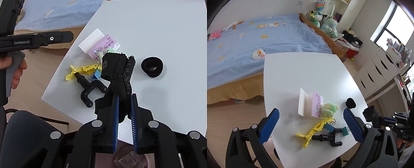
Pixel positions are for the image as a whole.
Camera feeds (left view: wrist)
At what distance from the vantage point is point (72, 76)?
0.294 m

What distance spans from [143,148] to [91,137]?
0.099 feet

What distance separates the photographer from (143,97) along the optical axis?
0.210 meters

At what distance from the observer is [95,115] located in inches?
9.19

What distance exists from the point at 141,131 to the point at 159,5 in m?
0.349

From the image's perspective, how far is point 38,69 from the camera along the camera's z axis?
50.56 inches

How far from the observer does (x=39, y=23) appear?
0.840m

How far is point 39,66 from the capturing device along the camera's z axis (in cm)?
130.7

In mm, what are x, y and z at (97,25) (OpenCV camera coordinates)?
(-22, -164, 358)

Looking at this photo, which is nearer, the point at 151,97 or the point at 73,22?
the point at 151,97

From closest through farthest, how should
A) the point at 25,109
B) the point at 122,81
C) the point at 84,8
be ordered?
the point at 122,81, the point at 84,8, the point at 25,109

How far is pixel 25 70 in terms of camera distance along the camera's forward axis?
4.641ft

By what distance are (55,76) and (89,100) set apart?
0.143m

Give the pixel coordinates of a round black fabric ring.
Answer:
(151,66)

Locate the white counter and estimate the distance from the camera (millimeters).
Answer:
(178, 32), 233 millimeters

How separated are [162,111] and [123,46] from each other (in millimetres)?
161

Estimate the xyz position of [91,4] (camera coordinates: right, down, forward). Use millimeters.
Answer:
(-67, -382, 570)

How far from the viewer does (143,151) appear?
70 mm

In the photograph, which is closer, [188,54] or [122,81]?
[122,81]
